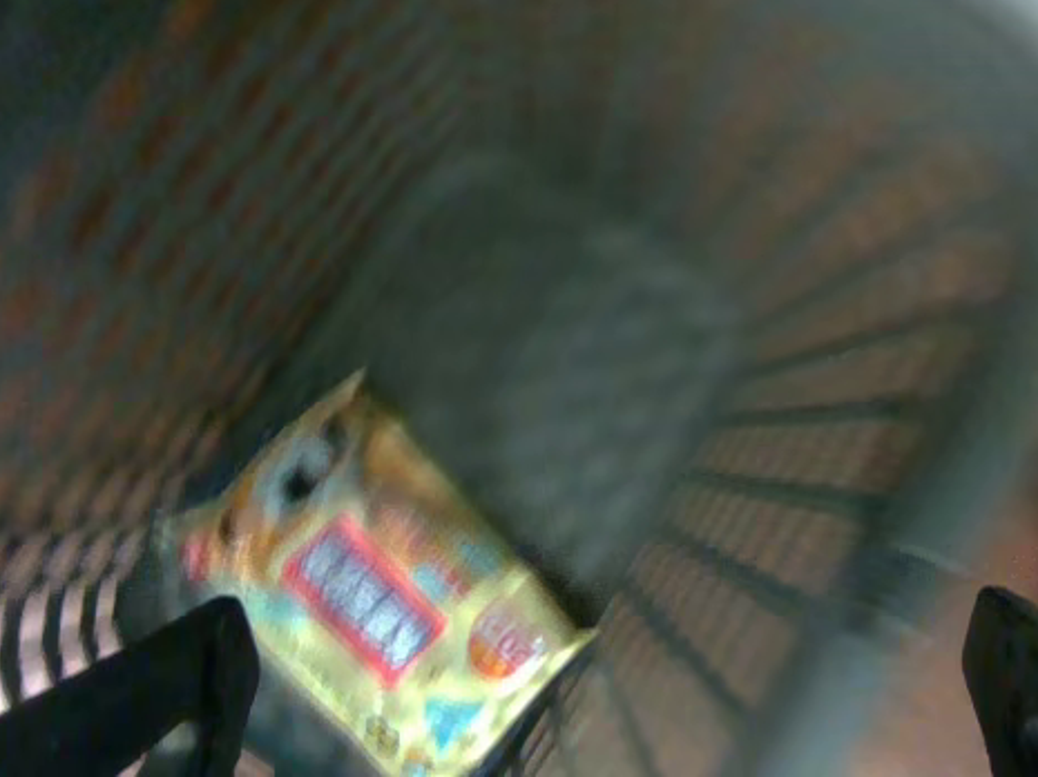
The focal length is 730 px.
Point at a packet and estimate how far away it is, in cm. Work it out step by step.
Position in the image: (414, 628)
Edge pixels: (254, 458), (503, 735)
Span in the image = sqrt((503 - 254)**2 + (735 - 458)**2) = 372 px
Real span ~ 19.6 cm
Depth = focal length * real span / span in the image = 730 * 19.6 / 372 = 38.5 cm
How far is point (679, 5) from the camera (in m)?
0.37
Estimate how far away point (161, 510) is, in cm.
38.0
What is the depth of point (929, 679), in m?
0.46
